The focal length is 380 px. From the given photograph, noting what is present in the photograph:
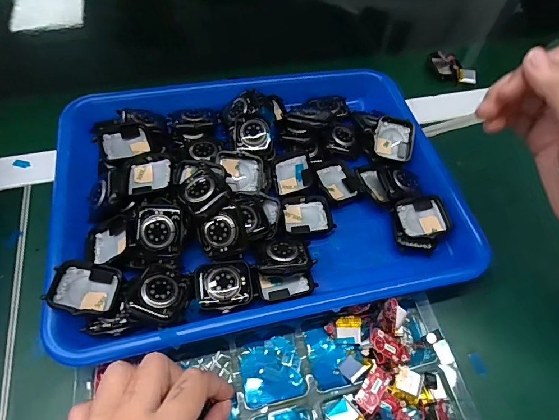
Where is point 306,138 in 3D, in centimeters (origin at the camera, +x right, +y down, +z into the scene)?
(2.6, -6.7, 35.7)

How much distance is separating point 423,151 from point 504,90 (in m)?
0.121

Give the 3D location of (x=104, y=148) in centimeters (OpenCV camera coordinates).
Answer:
(-14.9, -5.2, 32.4)

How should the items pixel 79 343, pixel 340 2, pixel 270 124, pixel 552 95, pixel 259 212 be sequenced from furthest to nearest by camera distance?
pixel 340 2, pixel 270 124, pixel 259 212, pixel 79 343, pixel 552 95

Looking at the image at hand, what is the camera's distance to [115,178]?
1.002 feet

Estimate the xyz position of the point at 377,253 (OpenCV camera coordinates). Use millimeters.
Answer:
(82, 36, 316)

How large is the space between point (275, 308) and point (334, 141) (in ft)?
0.545

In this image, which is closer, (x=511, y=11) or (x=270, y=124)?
(x=270, y=124)

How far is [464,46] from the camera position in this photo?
95.8 centimetres

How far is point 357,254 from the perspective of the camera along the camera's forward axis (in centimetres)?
31.6

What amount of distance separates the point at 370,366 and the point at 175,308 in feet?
0.466

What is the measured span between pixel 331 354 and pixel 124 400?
14.6 centimetres

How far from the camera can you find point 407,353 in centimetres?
28.3

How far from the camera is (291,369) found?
27.4 cm

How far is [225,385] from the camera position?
23.8 centimetres

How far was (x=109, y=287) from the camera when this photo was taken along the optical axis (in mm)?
273

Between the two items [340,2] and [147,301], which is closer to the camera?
[147,301]

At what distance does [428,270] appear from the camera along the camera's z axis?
30.4 centimetres

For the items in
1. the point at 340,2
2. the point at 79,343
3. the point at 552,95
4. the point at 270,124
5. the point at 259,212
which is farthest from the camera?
the point at 340,2

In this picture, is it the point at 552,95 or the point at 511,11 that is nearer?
the point at 552,95

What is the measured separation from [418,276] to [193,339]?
177 mm

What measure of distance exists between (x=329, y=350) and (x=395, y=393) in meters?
0.053

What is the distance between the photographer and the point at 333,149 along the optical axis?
1.165ft
